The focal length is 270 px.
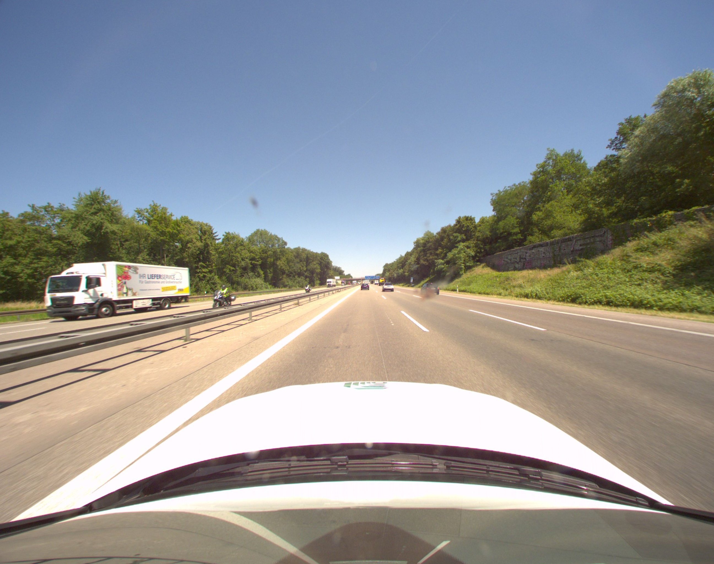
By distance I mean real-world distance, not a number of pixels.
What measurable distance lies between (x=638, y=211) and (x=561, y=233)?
7.37 metres

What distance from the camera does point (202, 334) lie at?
8306 mm

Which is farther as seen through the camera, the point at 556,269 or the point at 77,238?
the point at 77,238

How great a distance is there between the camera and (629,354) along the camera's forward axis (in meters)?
5.40

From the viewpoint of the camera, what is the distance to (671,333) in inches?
302

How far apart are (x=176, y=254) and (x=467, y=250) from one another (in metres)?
72.2

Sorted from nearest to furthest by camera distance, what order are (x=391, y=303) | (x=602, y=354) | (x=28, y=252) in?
(x=602, y=354) < (x=391, y=303) < (x=28, y=252)

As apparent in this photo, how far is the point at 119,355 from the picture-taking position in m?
5.88

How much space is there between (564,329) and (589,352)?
9.96 feet

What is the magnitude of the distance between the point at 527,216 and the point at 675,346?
55.9m

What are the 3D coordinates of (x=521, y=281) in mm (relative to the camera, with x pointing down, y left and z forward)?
(149, -17848, 29859)

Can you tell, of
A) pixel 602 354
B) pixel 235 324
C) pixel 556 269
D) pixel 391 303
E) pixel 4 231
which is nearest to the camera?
pixel 602 354

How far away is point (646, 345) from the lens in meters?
6.14

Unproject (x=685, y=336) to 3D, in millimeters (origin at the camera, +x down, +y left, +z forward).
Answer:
(1492, -8652, 7151)

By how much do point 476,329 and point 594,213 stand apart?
101 ft

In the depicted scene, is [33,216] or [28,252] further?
[28,252]

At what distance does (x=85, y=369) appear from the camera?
193 inches

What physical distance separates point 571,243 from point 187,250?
6937cm

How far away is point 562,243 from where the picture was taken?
2903 cm

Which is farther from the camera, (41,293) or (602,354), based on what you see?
(41,293)

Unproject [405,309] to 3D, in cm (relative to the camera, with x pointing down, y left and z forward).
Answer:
(162, -246, 1518)

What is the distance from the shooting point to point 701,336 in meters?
7.06

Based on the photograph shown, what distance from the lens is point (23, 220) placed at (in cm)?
4364
